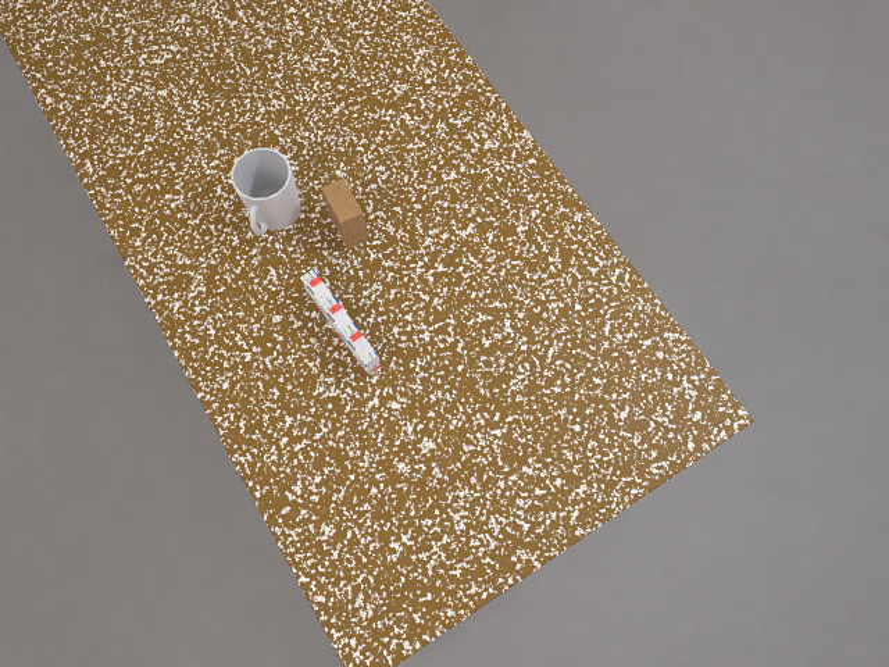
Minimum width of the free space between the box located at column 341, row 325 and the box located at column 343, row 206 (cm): 7.4
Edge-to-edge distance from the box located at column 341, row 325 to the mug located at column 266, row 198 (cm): 10.6
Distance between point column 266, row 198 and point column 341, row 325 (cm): 22.3
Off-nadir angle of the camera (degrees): 19
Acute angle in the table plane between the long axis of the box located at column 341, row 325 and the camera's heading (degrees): 37
